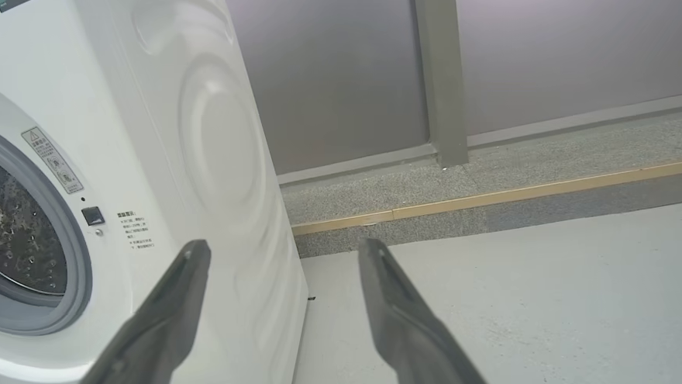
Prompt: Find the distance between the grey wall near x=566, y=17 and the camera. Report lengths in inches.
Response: about 47 in

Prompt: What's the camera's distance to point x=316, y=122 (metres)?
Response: about 1.37 m

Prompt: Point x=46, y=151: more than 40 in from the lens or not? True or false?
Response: false

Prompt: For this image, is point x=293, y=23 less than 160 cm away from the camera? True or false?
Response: true

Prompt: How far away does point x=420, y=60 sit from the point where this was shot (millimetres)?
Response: about 1299 mm

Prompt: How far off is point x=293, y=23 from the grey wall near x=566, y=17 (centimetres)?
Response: about 81 cm

